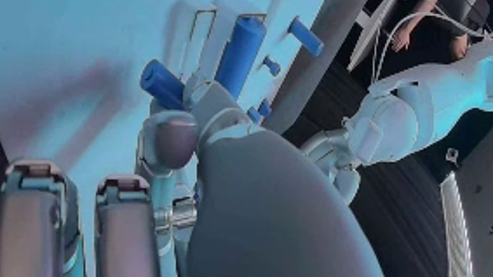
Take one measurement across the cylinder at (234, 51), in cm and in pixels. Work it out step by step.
Actual size ≈ 2.3 cm
Edge pixels: (224, 47), (253, 59)
Size in the image = √((253 − 224)² + (59 − 47)²) = 31 px
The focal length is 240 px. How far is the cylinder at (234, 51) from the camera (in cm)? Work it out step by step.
Depth = focal length × actual size / size in the image = 240 × 2.3 / 31 = 17.8 cm
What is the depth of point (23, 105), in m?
0.089
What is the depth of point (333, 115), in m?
1.657
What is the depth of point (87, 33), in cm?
9.7
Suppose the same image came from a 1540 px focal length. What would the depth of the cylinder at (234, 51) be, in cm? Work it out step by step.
Depth = focal length × actual size / size in the image = 1540 × 2.3 / 31 = 114.3 cm
